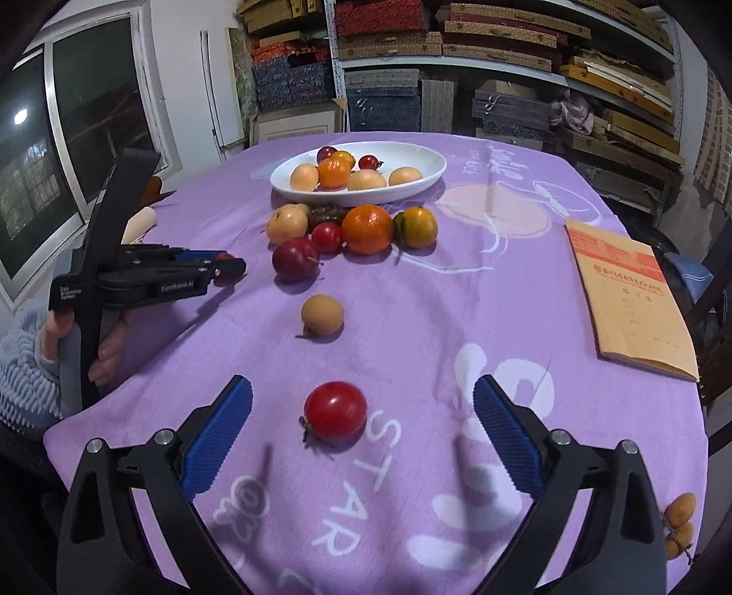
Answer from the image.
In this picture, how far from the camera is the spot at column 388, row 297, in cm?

21.8

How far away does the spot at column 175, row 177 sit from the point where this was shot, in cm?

116.3

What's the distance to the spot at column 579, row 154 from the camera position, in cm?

88.6

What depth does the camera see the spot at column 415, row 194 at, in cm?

31.9

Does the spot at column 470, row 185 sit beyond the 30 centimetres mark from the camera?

Yes.

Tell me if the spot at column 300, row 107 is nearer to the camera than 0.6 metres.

No.

